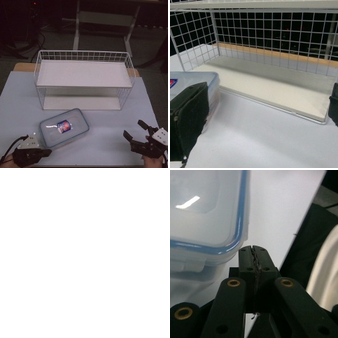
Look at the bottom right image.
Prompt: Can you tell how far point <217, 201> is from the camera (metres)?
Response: 0.190 m.

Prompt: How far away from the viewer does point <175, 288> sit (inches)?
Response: 5.0 in.

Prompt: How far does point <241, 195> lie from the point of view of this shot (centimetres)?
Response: 20.5 cm.

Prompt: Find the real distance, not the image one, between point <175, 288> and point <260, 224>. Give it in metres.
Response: 0.123 m.

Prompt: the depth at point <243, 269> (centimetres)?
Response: 8.1 cm.

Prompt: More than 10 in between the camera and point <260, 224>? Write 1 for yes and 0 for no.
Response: 0

